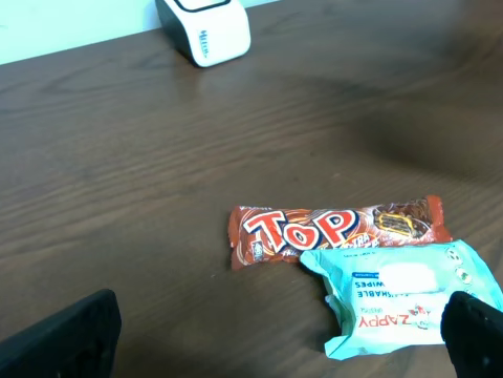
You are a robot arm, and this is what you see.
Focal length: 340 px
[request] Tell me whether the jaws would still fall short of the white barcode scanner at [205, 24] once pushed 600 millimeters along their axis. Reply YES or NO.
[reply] NO
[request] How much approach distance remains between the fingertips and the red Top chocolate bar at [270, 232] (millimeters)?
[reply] 146 millimeters
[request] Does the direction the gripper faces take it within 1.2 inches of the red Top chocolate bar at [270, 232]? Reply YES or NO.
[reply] NO
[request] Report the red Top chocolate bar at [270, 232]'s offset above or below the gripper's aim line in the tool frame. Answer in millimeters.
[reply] down by 70 millimeters
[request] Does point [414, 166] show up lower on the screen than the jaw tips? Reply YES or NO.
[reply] NO
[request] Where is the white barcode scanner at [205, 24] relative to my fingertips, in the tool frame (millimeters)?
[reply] left by 89 millimeters, then up by 71 millimeters, then forward by 388 millimeters
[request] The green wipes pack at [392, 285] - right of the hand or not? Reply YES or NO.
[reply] YES
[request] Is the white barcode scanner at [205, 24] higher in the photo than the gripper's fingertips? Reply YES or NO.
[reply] YES
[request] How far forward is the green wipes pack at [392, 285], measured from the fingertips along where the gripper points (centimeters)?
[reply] 9.2 centimeters
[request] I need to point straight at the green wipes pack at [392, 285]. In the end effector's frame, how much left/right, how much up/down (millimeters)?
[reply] right by 71 millimeters, then down by 73 millimeters
